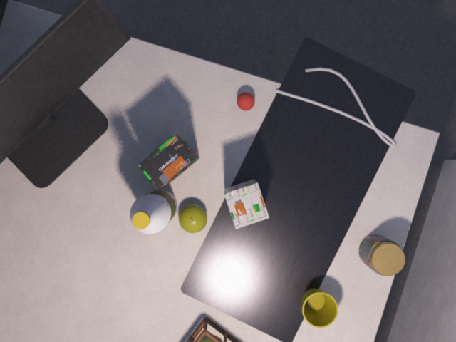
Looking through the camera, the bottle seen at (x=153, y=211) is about 3.6 feet away.
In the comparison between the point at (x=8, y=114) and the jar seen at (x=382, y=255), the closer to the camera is the point at (x=8, y=114).
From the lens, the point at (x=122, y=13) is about 6.3 feet away.
